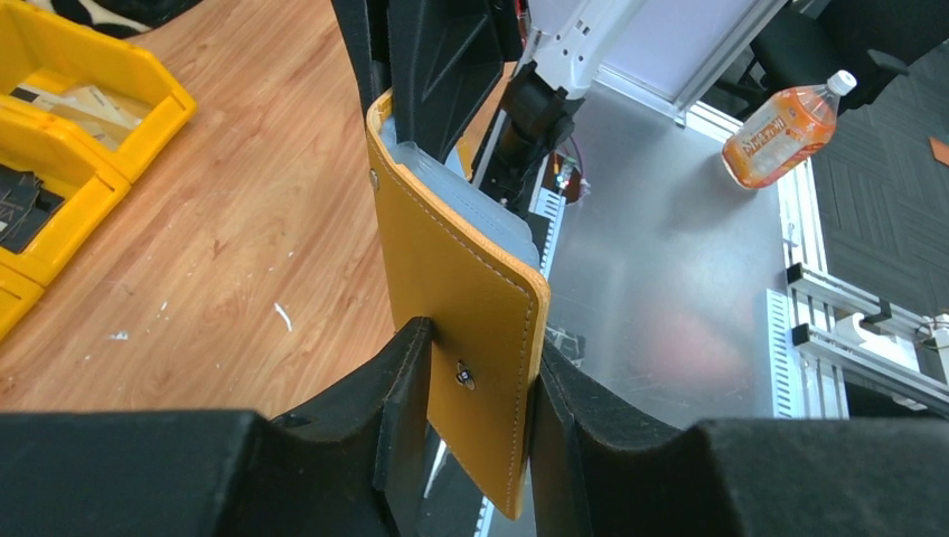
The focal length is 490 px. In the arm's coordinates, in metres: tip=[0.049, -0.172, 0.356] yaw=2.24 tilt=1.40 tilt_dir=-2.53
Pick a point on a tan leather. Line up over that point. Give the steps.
Tan leather: pixel (462, 284)
Going straight down, the gripper lands at: (372, 474)
Error right in the picture ≈ -0.013 m (as if seen from straight overhead; perspective puts the point's pixel right of the landing spot)
Error up in the picture ≈ -0.001 m
Picture right, in the arm's axes = (cos(yaw), sin(yaw)) = (cos(2.24), sin(2.24)) = (-0.620, 0.784)
Picture up, in the arm's axes = (-sin(yaw), cos(yaw)) = (-0.784, -0.620)
Move = error right × picture right + error up × picture up = -0.013 × (-0.620, 0.784) + (-0.001) × (-0.784, -0.620) = (0.009, -0.010) m
Target = tip + move = (0.049, -0.172) + (0.009, -0.010) = (0.058, -0.182) m
Length of the move = √(0.009² + (-0.010)²) = 0.013 m
Lined up before moving (within 0.02 m)? 0.013 < 0.02, so yes
